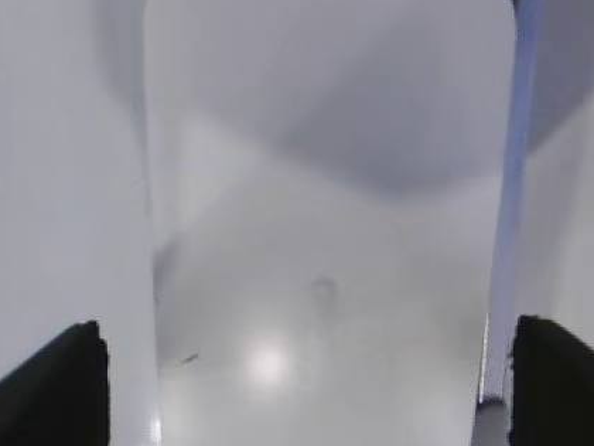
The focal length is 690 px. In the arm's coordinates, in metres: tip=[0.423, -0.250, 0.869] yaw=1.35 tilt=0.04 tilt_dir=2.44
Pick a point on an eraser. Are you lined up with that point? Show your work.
Eraser: pixel (325, 247)
Spot straight below the gripper: (307, 349)
Offset right in the image: about 0.003 m
Offset up in the image: about 0.020 m
Image right, in the arm's axes = (cos(yaw), sin(yaw)) = (cos(1.35), sin(1.35)) = (0.219, 0.976)
Image up, in the arm's axes = (-sin(yaw), cos(yaw)) = (-0.976, 0.219)
Move = offset right * image right + offset up * image up = 0.003 * (0.219, 0.976) + 0.020 * (-0.976, 0.219) = (-0.019, 0.007) m
Target = tip + move = (0.423, -0.250) + (-0.019, 0.007) = (0.404, -0.243) m
Distance to move = sqrt((-0.019)^2 + 0.007^2) = 0.02025 m
Lined up (within 0.02 m)? 0.02025 >= 0.02, so no
